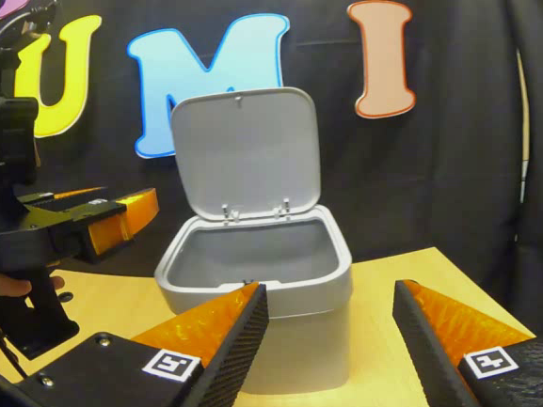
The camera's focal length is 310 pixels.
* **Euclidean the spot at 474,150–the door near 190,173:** No door in this image.
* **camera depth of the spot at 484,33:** 17.9 inches.
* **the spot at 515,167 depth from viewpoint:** 21.3 inches.
